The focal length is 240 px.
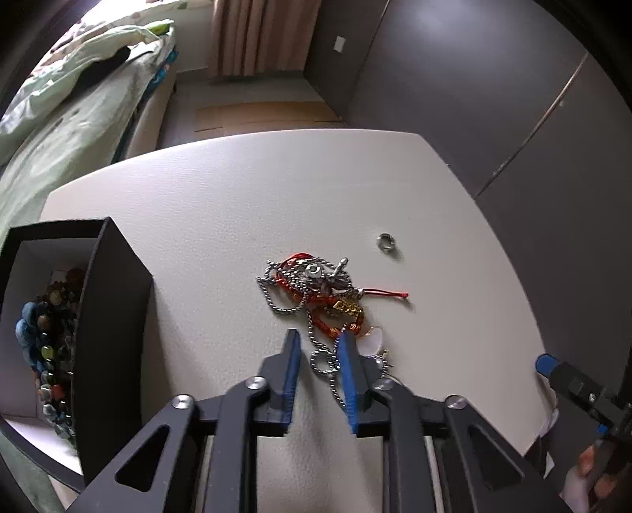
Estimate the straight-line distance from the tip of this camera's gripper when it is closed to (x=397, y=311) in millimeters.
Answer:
52

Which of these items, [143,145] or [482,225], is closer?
[482,225]

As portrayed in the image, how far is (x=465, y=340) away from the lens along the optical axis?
0.144 m

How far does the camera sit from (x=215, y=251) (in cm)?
13.5

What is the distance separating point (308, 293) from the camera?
123 millimetres

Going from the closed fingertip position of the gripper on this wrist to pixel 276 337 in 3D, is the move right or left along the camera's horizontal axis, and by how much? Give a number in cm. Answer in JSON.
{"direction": "left", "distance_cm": 2.2}

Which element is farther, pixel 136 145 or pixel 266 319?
pixel 136 145

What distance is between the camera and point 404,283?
15.3cm

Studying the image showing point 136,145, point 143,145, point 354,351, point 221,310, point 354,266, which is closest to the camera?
point 354,351

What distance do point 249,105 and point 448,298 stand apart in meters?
1.231

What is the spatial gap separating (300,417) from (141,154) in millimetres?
693

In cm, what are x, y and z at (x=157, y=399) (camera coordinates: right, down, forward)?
(-8.3, 6.4, 9.3)

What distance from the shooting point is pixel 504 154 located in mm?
391

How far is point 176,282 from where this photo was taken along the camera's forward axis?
122 millimetres

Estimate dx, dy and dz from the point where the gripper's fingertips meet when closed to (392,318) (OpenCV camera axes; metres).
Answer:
(0.045, -0.008, 0.010)

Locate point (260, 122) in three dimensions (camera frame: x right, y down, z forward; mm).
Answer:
(-253, -658, 884)

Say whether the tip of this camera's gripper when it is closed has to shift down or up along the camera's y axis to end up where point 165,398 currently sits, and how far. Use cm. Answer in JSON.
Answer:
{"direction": "down", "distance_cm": 2.8}

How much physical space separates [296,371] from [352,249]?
0.294 ft

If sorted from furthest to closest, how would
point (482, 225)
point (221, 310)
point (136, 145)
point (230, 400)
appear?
point (136, 145) > point (482, 225) > point (221, 310) > point (230, 400)

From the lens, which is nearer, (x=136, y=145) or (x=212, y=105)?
(x=136, y=145)

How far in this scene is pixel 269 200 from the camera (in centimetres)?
15.9

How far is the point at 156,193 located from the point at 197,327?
0.348ft

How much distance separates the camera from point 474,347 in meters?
0.143

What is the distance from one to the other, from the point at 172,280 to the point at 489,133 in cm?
66.8

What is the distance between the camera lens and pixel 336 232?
0.521 ft

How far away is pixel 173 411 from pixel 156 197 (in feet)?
0.481

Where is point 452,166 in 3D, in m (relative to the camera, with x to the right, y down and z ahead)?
(0.369, -0.298, 0.550)
